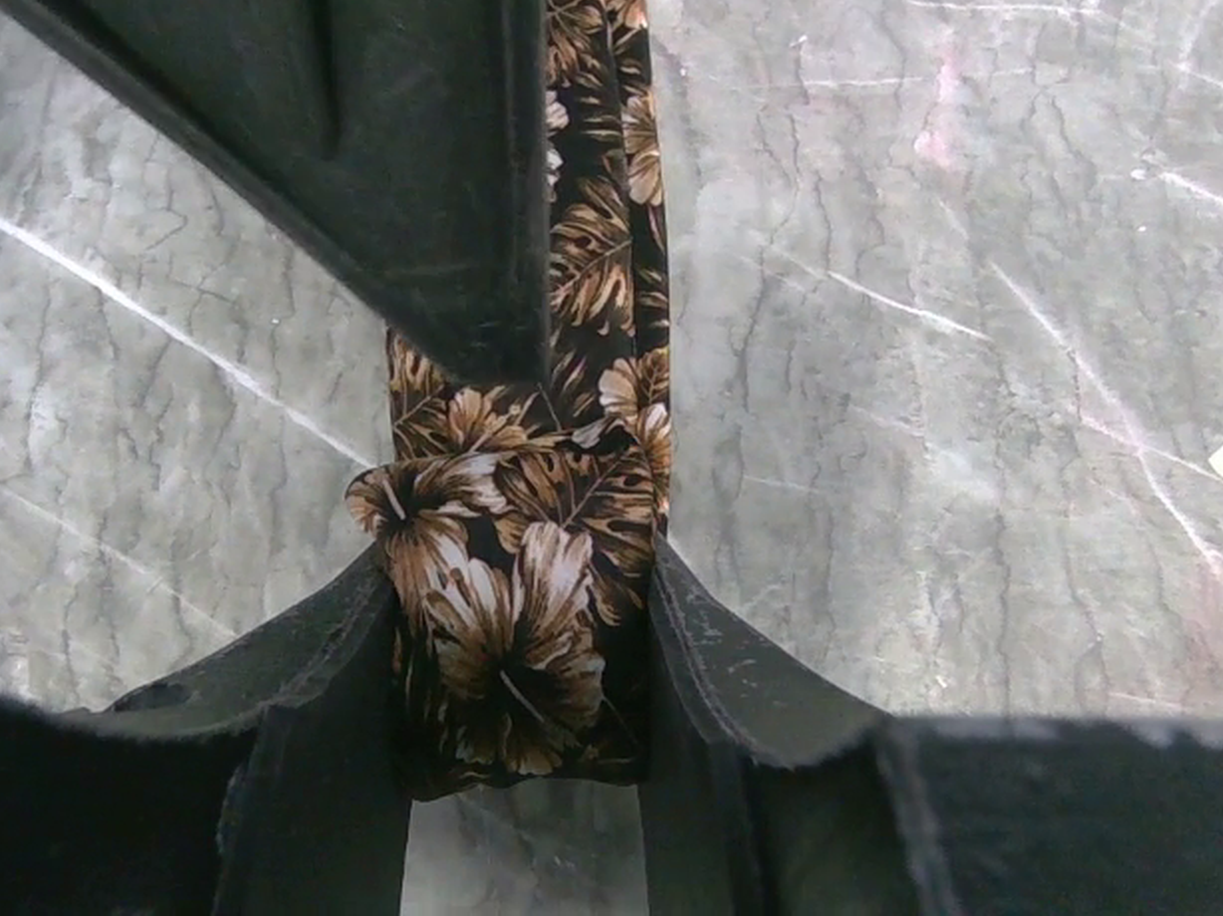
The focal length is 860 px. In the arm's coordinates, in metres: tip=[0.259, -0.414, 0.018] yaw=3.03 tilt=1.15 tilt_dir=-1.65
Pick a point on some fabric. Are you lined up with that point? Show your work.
Fabric: at (512, 512)
Spot straight below the gripper: (536, 544)
Error right in the image ≈ -0.001 m
Error up in the image ≈ 0.000 m
Image right, in the arm's axes = (cos(yaw), sin(yaw)) = (cos(3.03), sin(3.03)) = (-0.994, 0.111)
Image up, in the arm's axes = (-sin(yaw), cos(yaw)) = (-0.111, -0.994)
Move = error right * image right + error up * image up = -0.001 * (-0.994, 0.111) + 0.000 * (-0.111, -0.994) = (0.001, 0.000) m
Target = tip + move = (0.259, -0.414) + (0.001, 0.000) = (0.260, -0.414) m
Length of the move = sqrt(0.001^2 + 0.000^2) = 0.001 m
Lined up (within 0.02 m)? 0.001 < 0.02, so yes
